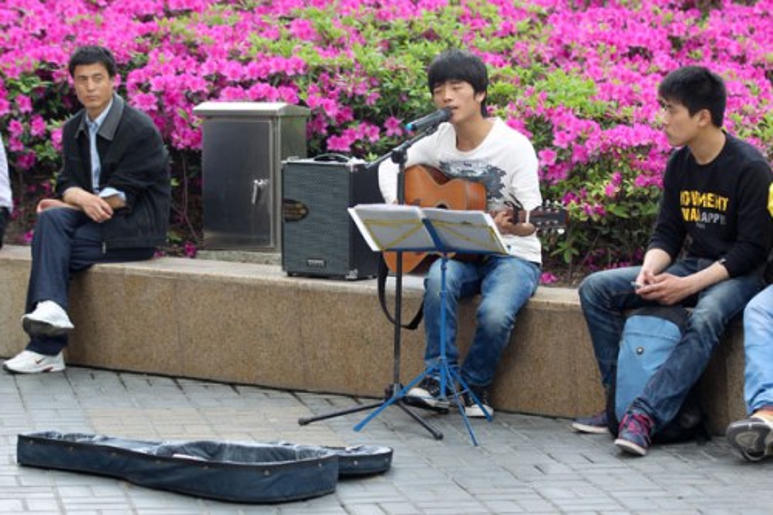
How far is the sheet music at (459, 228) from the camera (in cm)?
993.7
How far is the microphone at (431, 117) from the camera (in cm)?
1017.3
